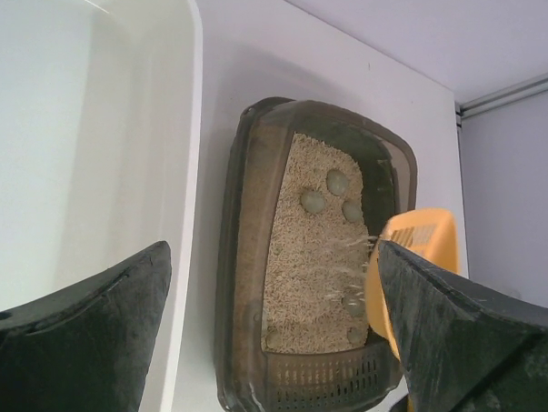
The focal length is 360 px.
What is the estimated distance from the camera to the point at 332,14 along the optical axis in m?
0.546

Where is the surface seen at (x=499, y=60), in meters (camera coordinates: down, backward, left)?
(-0.275, -0.655, -0.426)

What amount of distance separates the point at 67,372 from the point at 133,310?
1.32 inches

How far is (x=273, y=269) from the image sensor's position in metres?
0.417

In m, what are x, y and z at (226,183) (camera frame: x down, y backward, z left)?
(-0.024, -0.383, 0.051)

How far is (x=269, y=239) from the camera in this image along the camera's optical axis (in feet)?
1.089

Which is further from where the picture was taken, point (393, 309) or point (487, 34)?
point (487, 34)

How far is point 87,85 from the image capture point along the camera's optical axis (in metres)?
0.344

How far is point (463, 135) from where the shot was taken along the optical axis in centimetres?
83.8

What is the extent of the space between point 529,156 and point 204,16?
2.267 feet

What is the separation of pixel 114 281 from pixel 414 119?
26.41 inches

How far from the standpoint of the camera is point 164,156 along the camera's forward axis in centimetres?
33.6

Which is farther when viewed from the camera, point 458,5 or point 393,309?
point 458,5

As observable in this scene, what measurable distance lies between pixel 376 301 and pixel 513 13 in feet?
1.786

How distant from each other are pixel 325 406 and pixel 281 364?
73 millimetres

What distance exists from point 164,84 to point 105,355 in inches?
12.38

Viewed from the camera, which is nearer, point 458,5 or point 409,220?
point 409,220

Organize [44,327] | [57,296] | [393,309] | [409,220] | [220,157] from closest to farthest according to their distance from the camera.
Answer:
[44,327] < [57,296] < [393,309] < [409,220] < [220,157]

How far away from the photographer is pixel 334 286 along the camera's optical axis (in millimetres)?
470

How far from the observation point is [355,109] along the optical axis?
571 millimetres

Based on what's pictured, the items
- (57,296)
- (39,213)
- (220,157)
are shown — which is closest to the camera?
(57,296)

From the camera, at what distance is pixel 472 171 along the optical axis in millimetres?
811

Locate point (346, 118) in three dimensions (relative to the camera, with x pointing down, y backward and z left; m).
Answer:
(-0.096, -0.389, -0.080)
